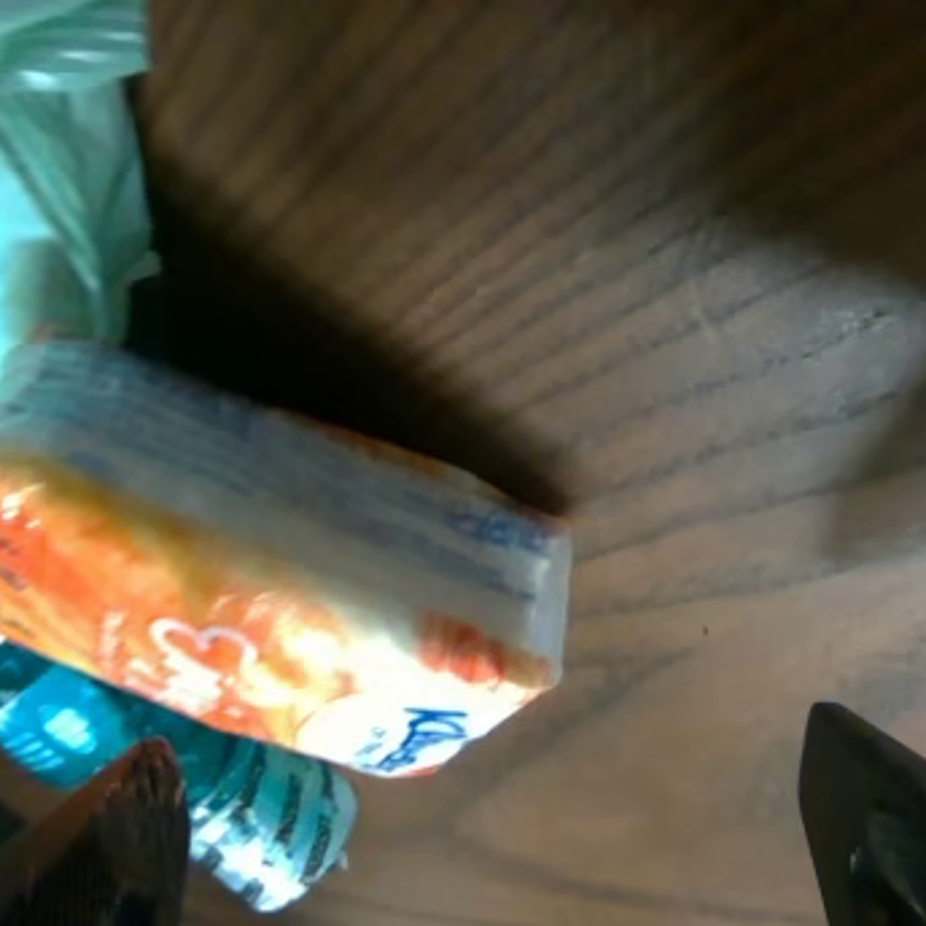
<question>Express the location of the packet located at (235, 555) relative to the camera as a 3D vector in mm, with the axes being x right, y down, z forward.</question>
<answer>(-26, 8, 96)</answer>
